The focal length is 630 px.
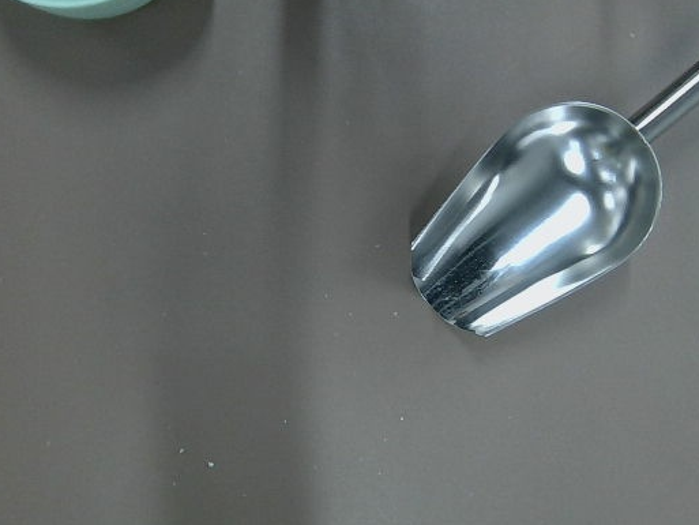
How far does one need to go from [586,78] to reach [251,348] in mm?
264

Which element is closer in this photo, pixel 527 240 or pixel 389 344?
pixel 527 240

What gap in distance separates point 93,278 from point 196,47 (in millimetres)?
156

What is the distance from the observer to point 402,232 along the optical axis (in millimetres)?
385

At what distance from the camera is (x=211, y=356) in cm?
38.5

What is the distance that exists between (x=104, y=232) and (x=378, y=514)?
0.238m

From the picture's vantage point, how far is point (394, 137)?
0.388 m

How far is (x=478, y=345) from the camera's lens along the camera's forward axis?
14.91 inches

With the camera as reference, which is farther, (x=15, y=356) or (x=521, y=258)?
(x=15, y=356)

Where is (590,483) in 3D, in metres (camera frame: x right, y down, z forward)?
(0.146, 0.133, 0.371)

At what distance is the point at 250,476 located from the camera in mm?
380

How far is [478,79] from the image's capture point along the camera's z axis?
0.388 m

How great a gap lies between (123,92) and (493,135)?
0.753 ft

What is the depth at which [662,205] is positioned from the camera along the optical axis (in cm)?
37.8

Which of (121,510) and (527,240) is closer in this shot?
(527,240)

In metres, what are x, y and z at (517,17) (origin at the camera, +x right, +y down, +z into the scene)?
(0.104, -0.152, 0.389)

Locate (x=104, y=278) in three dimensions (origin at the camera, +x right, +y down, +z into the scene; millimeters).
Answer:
(-149, 10, 391)

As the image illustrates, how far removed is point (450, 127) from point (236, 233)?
147mm

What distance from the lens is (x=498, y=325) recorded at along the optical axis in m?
0.360

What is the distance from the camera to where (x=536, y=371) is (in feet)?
1.234

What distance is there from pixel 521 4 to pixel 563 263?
165 mm
